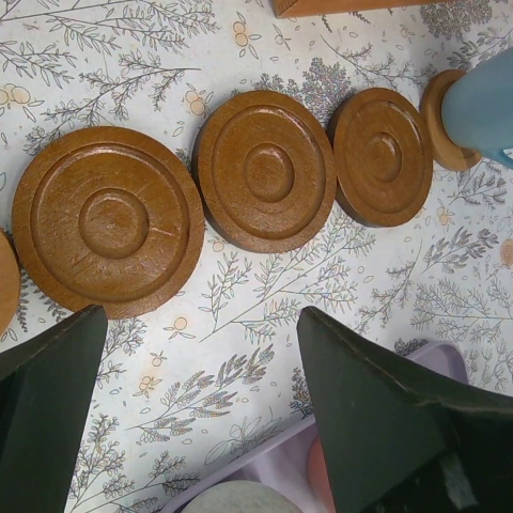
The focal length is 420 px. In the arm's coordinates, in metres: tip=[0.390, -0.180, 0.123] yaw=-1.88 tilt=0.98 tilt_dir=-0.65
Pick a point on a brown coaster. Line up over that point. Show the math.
Brown coaster: pixel (264, 168)
Where the gripper would land: (125, 299)
Error right in the image ≈ 0.095 m
Error up in the image ≈ 0.086 m
Image right, in the arm's axes = (cos(yaw), sin(yaw)) = (cos(-1.88), sin(-1.88)) = (-0.304, -0.953)
Image up, in the arm's axes = (-sin(yaw), cos(yaw)) = (0.953, -0.304)
Move = error right × image right + error up × image up = 0.095 × (-0.304, -0.953) + 0.086 × (0.953, -0.304) = (0.053, -0.117) m
New position = tip + move = (0.390, -0.180) + (0.053, -0.117) = (0.443, -0.297) m
Length of the move = √(0.053² + (-0.117)²) = 0.128 m
Already lined up (within 0.02 m)? 0.128 ≥ 0.02, so no
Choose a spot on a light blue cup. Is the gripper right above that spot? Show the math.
Light blue cup: pixel (497, 109)
Where the gripper would land: (125, 299)
Error right in the image ≈ 0.269 m
Error up in the image ≈ 0.138 m
Image right, in the arm's axes = (cos(yaw), sin(yaw)) = (cos(-1.88), sin(-1.88)) = (-0.304, -0.953)
Image up, in the arm's axes = (-sin(yaw), cos(yaw)) = (0.953, -0.304)
Move = error right × image right + error up × image up = 0.269 × (-0.304, -0.953) + 0.138 × (0.953, -0.304) = (0.050, -0.298) m
New position = tip + move = (0.390, -0.180) + (0.050, -0.298) = (0.440, -0.478) m
Length of the move = √(0.050² + (-0.298)²) = 0.302 m
Lined up (within 0.02 m)? 0.302 ≥ 0.02, so no
